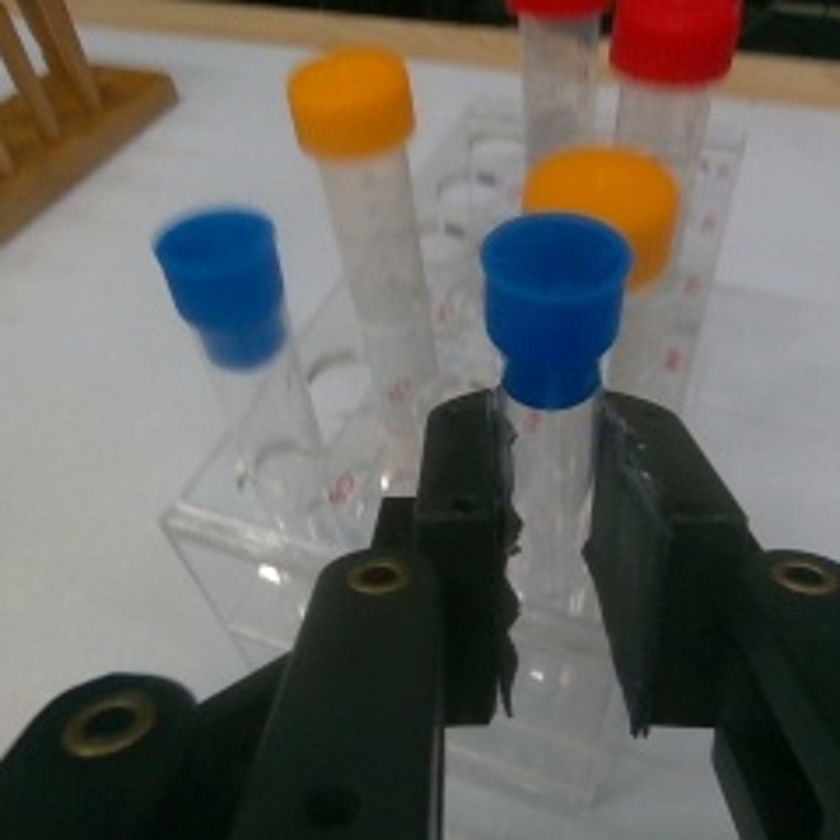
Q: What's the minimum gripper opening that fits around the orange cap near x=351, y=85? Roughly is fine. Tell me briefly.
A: The width across the orange cap near x=351, y=85 works out to 20mm.
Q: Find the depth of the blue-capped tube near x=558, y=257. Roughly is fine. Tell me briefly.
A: From the viewpoint of this photo, the blue-capped tube near x=558, y=257 is 70mm away.
